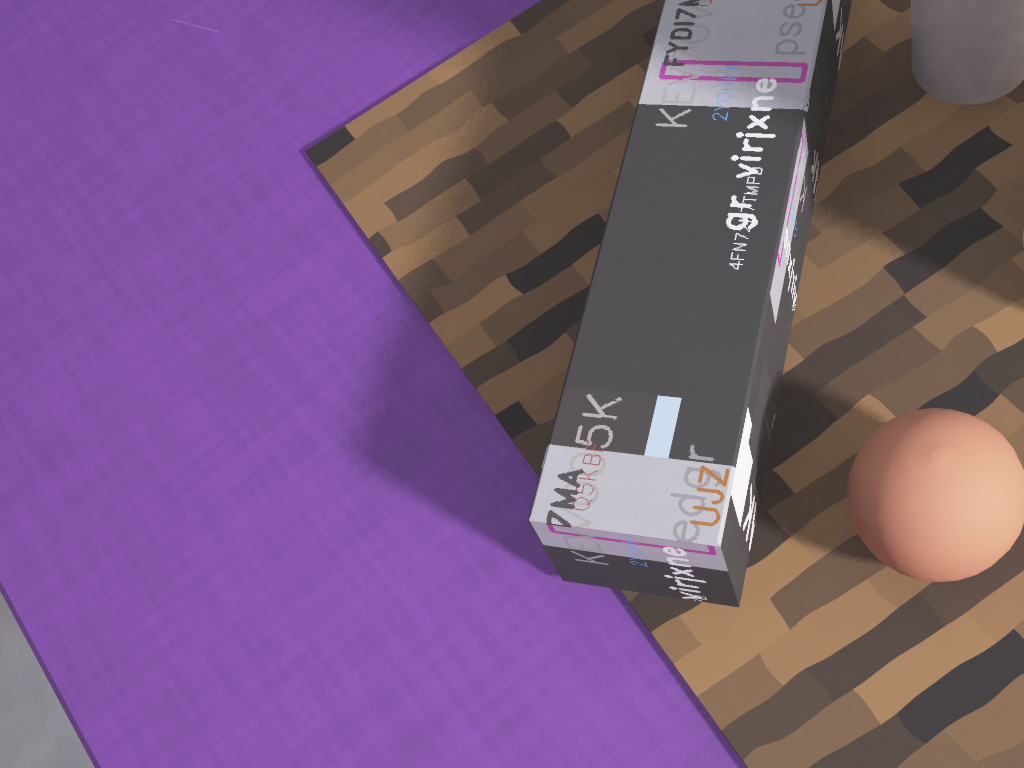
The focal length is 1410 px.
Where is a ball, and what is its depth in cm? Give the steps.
Position in the image: (937, 494)
Edge pixels: (935, 408), (935, 581)
Span in the image = 581 - 408 = 173 px
Real span ≈ 3.9 cm
Distance = focal length · real span / span in the image = 1410 · 3.9 / 173 = 31.8 cm
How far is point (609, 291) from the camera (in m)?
0.351
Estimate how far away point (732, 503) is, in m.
0.320
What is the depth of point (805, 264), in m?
0.388
